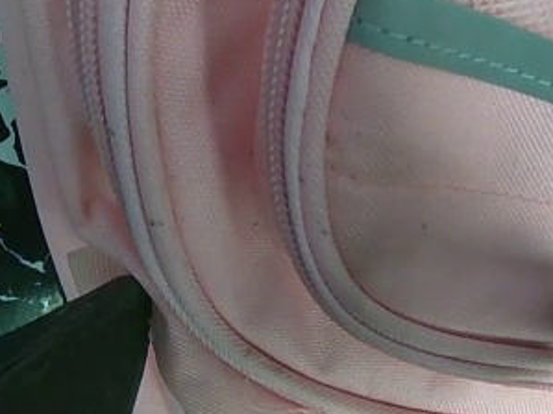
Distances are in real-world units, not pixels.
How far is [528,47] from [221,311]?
73mm

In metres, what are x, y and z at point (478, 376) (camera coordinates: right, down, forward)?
(0.042, 0.035, 0.146)

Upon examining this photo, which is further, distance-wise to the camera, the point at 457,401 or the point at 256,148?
the point at 457,401

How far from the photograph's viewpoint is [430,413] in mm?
151

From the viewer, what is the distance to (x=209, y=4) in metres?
0.120

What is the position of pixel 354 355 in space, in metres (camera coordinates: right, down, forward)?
(0.016, 0.030, 0.145)

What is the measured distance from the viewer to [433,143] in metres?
0.127

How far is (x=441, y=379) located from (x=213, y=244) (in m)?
0.056

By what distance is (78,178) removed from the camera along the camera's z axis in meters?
0.141

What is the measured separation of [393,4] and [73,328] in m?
0.072

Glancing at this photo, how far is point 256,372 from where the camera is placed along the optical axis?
143mm

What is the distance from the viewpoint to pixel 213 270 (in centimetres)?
13.4

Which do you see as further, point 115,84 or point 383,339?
point 383,339

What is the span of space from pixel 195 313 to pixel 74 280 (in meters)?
0.042

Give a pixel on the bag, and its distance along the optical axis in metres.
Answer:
(511, 121), 0.126 metres

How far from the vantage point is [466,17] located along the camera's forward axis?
11.7cm

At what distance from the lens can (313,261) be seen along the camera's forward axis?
0.132m
